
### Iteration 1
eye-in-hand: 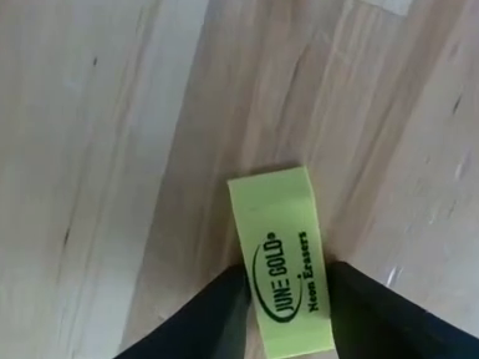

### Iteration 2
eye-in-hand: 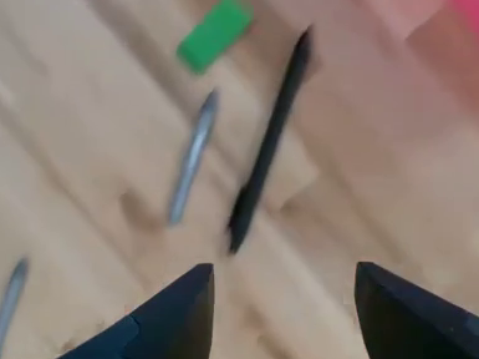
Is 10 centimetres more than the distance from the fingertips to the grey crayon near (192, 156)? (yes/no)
no

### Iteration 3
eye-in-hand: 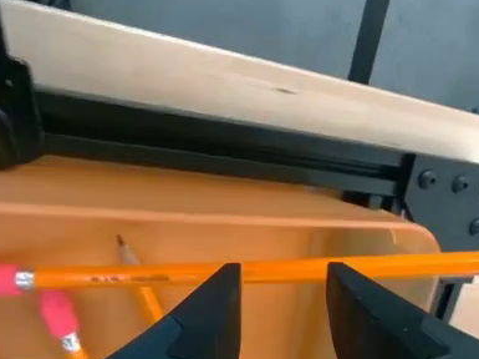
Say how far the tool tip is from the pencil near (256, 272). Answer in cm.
2.3 centimetres
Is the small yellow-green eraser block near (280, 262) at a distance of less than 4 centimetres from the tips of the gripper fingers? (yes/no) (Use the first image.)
yes

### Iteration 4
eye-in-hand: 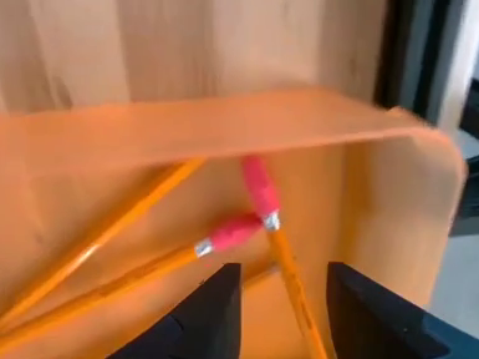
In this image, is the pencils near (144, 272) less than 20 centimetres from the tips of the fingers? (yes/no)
yes
